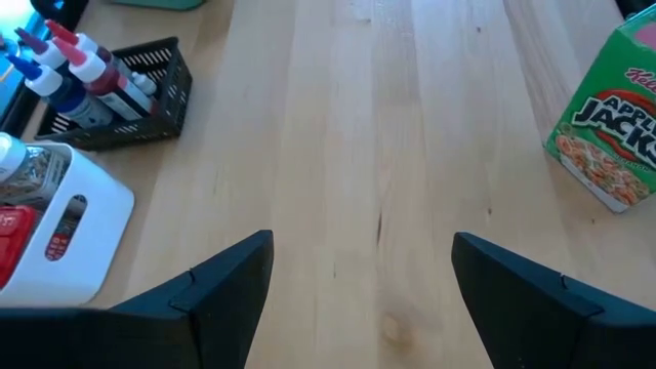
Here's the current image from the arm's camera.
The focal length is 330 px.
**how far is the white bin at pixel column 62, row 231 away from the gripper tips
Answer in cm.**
29.4

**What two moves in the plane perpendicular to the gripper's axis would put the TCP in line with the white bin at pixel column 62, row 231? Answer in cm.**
24.0 to the left; 7.5 down

